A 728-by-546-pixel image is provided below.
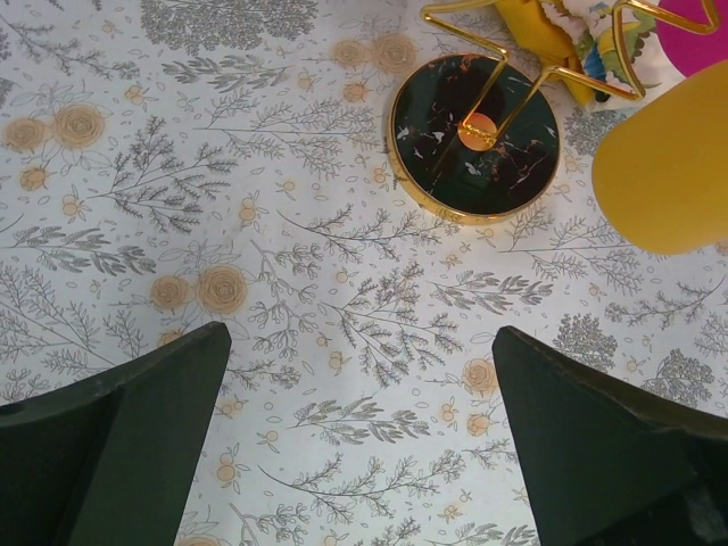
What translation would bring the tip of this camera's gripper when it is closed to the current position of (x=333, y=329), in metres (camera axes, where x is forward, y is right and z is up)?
(0.207, -0.023, -0.022)

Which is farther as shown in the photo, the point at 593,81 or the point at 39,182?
the point at 39,182

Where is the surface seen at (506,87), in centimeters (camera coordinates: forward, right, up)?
(39.1, 12.4, 17.1)

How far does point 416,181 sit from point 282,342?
0.559 ft

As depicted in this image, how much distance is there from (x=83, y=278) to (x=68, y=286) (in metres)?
0.012

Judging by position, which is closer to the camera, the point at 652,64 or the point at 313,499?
the point at 313,499

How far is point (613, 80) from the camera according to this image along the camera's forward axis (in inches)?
14.47

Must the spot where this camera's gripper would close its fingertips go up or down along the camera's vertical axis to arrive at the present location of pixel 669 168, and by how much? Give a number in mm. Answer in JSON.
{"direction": "up", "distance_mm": 68}

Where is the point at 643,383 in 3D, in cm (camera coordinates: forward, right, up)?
(38.0, 24.0, -9.1)

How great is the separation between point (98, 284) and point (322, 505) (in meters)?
0.242

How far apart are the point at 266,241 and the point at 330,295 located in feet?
0.223

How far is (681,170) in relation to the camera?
0.635 ft

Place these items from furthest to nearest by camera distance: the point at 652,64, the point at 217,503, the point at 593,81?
the point at 652,64 → the point at 217,503 → the point at 593,81

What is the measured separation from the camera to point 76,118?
360mm

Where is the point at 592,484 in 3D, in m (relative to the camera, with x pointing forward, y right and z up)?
(0.086, 0.044, -0.040)

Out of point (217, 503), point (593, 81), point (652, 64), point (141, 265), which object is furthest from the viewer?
point (652, 64)

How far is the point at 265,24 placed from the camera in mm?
396

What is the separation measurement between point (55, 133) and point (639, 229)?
1.398 ft

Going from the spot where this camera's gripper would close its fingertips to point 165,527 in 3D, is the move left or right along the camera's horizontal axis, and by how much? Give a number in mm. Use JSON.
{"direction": "left", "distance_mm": 45}

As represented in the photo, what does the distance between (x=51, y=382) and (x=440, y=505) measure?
309 millimetres

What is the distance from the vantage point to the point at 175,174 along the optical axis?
0.362m

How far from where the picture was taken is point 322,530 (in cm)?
33.0

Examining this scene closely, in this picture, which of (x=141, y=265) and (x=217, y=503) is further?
(x=141, y=265)

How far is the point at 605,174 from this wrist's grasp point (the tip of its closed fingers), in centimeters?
16.9

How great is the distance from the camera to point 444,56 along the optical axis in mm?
411

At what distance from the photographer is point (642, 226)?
225 mm

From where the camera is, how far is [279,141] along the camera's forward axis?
0.378m
